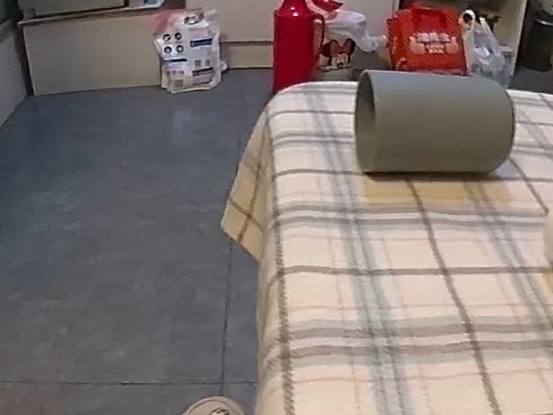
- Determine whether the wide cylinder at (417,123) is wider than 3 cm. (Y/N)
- Y
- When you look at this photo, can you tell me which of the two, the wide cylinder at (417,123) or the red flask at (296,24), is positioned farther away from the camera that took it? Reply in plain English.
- The red flask is further.
